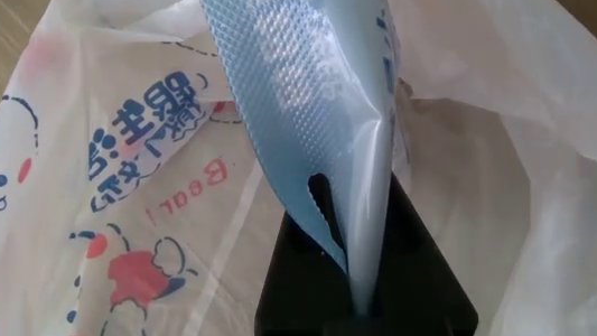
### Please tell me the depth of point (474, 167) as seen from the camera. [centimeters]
22.0 cm.

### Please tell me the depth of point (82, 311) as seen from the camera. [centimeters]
25.0 cm.

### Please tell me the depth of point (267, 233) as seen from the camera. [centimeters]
24.1 cm.

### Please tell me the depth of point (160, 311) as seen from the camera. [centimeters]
24.9 cm.

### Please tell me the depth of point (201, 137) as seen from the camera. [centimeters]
26.0 cm.

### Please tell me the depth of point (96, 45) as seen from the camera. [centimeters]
19.9 cm.

